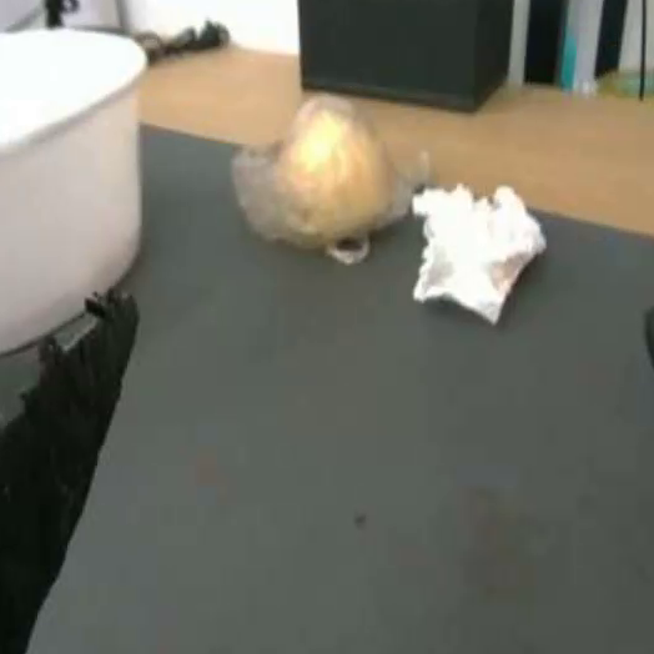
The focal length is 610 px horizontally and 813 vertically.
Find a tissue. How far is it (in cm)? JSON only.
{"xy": [478, 250], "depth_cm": 35.3}
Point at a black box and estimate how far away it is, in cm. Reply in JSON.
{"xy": [407, 30], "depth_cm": 58.4}
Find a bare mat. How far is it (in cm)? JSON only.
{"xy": [362, 517], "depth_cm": 25.4}
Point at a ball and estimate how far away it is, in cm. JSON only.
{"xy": [322, 172], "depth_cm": 37.7}
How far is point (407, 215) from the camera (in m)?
0.425
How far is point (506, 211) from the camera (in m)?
0.374
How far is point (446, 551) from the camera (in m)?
0.242
